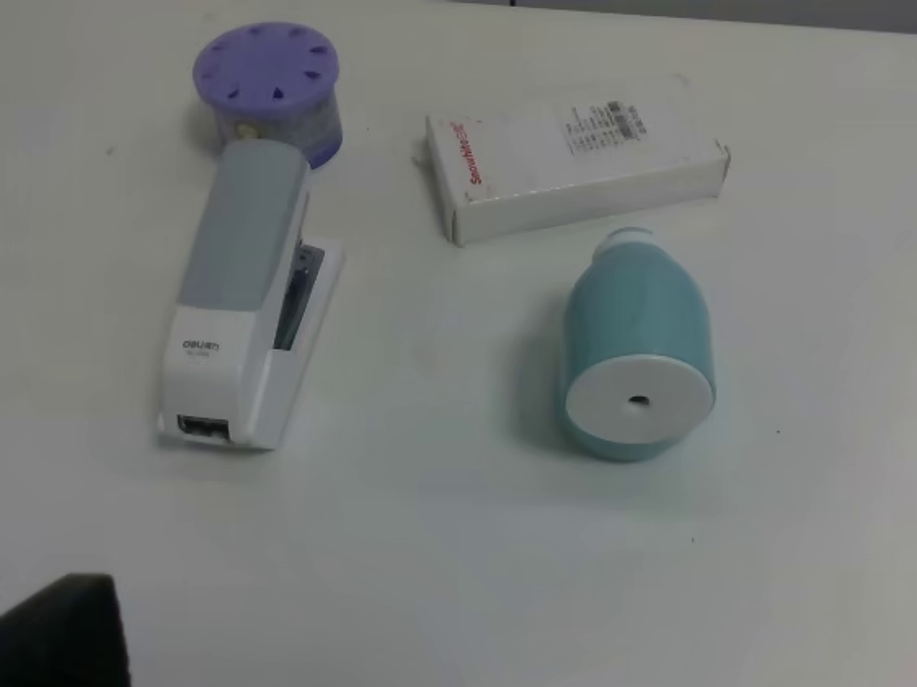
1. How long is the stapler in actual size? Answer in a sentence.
I'd guess 14 centimetres.
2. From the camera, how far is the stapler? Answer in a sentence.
It's 42 centimetres away.
